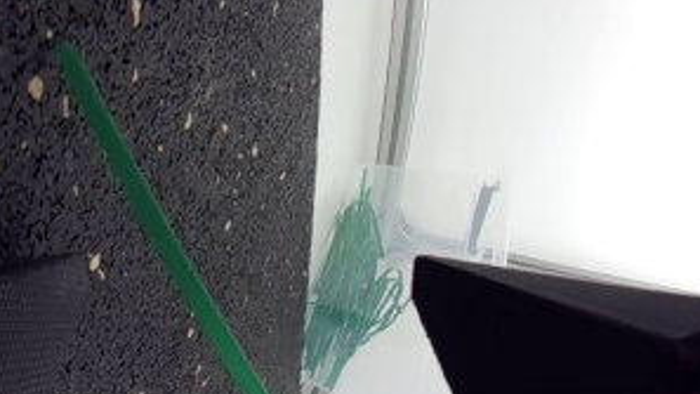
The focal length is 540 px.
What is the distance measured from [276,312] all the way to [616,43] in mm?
544

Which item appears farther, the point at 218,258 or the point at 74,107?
the point at 218,258

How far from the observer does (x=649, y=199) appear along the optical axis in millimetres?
739

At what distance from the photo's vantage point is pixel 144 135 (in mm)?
145

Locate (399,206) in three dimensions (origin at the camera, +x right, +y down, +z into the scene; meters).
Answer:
(0.054, 0.011, 0.579)

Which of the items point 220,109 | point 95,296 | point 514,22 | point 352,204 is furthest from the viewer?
point 514,22

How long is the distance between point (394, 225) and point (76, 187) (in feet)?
1.48

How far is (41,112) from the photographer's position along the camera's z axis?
0.10m

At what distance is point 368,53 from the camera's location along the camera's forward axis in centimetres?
52.8

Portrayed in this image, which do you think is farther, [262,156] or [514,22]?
[514,22]

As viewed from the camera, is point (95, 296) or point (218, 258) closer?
point (95, 296)

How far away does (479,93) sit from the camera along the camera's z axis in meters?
0.71

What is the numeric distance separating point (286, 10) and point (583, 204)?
0.68 m

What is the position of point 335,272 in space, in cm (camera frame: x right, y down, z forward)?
(-1.3, 7.3, 52.0)

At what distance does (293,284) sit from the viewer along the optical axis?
1.259ft

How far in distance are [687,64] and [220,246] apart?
66.1 cm

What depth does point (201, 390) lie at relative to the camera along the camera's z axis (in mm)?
252

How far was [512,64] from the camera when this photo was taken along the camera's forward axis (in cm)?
67.7

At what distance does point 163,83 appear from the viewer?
0.15 metres

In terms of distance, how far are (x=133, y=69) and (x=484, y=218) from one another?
47.9 centimetres

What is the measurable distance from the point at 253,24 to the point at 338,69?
0.698ft

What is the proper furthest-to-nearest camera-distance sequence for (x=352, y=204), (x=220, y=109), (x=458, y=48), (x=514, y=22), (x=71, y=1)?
(x=458, y=48)
(x=514, y=22)
(x=352, y=204)
(x=220, y=109)
(x=71, y=1)

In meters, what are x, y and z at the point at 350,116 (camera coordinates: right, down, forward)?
(0.000, -0.075, 0.501)
